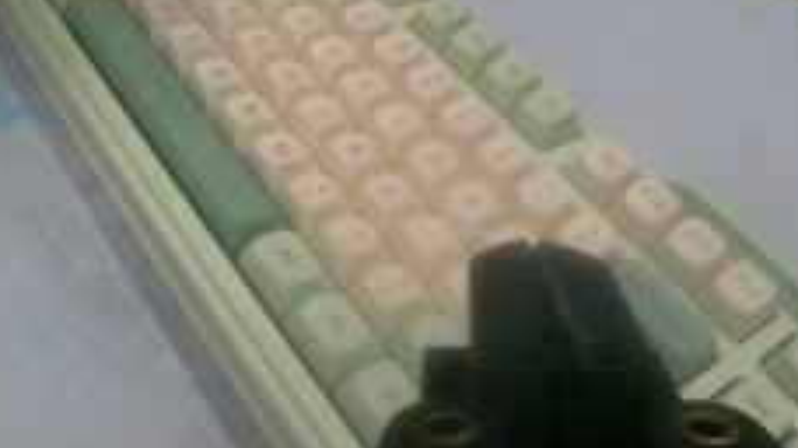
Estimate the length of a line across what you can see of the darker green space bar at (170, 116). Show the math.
True span ≈ 1.8 cm
Endpoints: (143, 136), (195, 100)
Span in the image = √((195 − 143)² + (136 − 100)²) = 63 px
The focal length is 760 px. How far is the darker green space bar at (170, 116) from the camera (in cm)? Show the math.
Depth = focal length × true span / span in the image = 760 × 1.8 / 63 = 21.7 cm
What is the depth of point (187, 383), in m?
0.198
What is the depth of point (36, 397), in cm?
18.6
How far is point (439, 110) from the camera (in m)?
0.243
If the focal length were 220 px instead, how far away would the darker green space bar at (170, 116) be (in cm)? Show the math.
Depth = focal length × true span / span in the image = 220 × 1.8 / 63 = 6.3 cm
